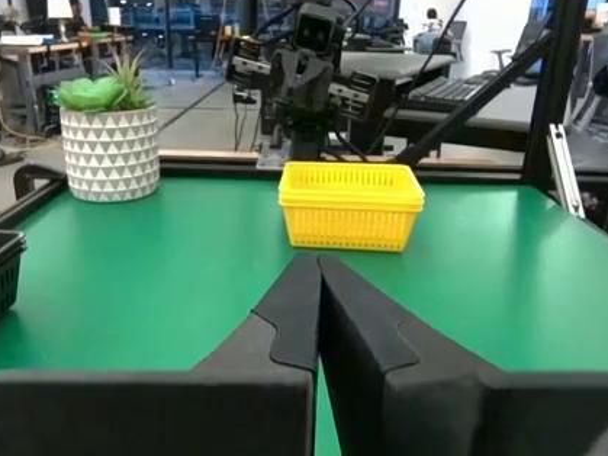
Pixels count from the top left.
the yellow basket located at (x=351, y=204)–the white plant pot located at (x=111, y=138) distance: 34 centimetres
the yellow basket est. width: 15 centimetres
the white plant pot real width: 13 centimetres
